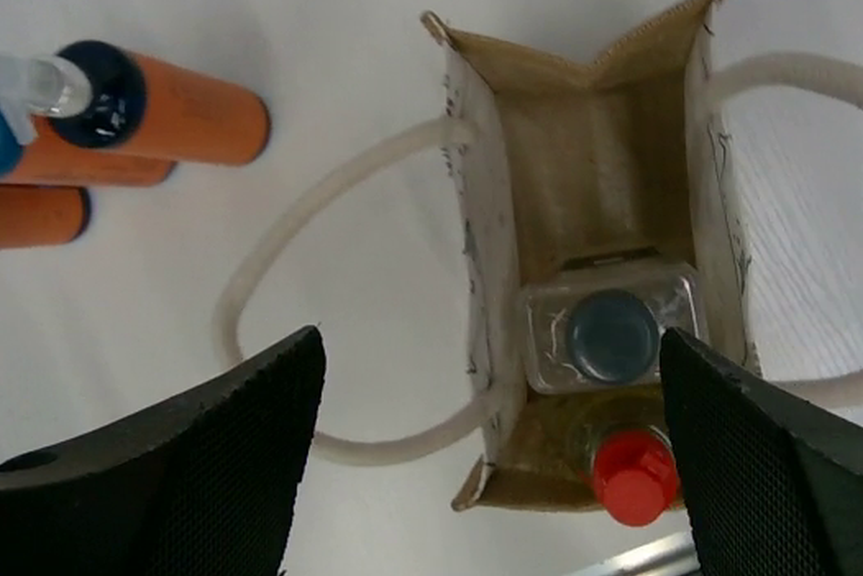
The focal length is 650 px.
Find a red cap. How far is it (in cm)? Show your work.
Location: (634, 471)
Edge pixels: (602, 443), (667, 508)
Size in pixels = √((667 - 602)² + (508 - 443)²) = 92 px
Physical size ≈ 3.1 cm
Depth = focal length · physical size / size in pixels = 650 · 3.1 / 92 = 21.9 cm
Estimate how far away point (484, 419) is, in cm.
27.1
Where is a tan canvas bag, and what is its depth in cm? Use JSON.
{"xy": [579, 160], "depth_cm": 41.0}
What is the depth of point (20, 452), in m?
0.501
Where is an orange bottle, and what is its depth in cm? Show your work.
Location: (153, 109)
Edge pixels: (150, 156), (163, 63)
Size in pixels = √((163 - 150)² + (156 - 63)²) = 94 px
Physical size ≈ 5.0 cm
Depth = focal length · physical size / size in pixels = 650 · 5.0 / 94 = 34.6 cm
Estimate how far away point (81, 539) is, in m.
0.063
